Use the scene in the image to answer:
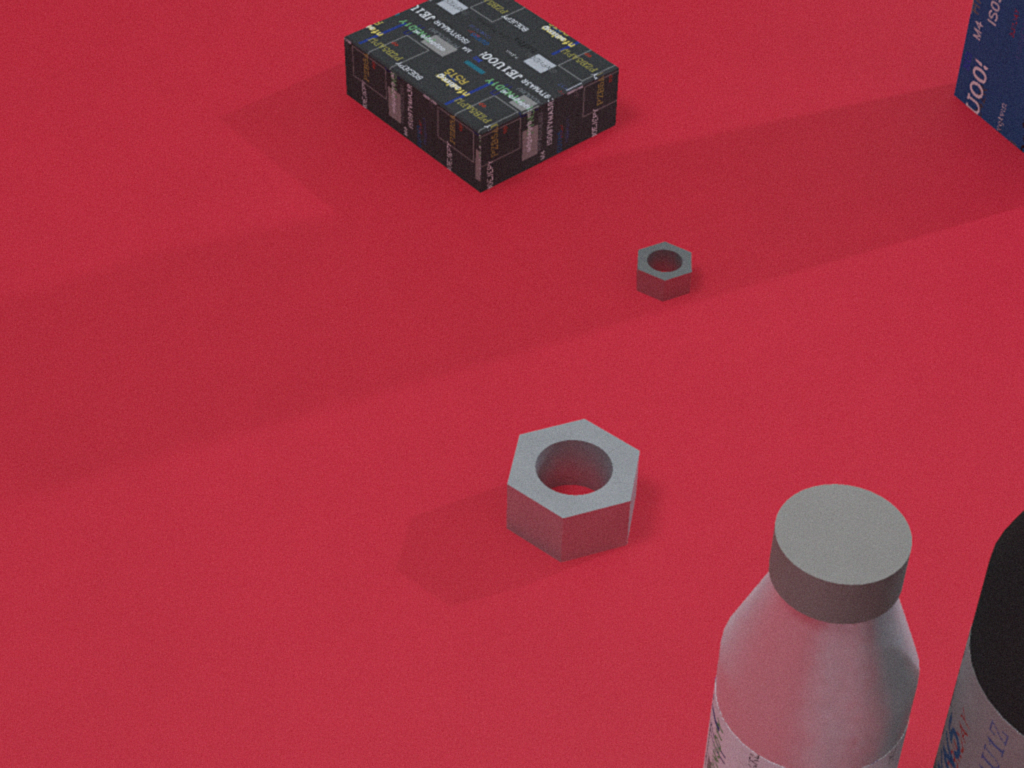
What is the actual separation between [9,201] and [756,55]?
31.1 cm

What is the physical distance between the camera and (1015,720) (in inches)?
16.48

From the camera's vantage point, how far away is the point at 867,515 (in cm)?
43.2

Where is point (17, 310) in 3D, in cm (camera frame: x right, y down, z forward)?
(-17.5, -2.6, 69.1)

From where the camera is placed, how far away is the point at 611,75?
2.489ft

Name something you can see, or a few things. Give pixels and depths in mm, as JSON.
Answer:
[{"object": "box", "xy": [481, 85], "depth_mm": 747}]

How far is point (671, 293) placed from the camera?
699 mm

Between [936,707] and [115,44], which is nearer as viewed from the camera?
[936,707]

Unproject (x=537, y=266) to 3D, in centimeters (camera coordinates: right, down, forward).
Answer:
(0.9, -4.3, 71.3)

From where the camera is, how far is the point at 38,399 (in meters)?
0.658

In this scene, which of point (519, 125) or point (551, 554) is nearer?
point (551, 554)

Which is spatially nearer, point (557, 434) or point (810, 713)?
point (810, 713)

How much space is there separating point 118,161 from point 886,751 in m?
0.423

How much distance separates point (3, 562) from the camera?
604 mm

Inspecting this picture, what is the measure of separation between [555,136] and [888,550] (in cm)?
36.3

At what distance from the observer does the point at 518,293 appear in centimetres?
70.2

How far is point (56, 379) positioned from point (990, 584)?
0.360 meters

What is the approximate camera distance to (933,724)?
0.563m
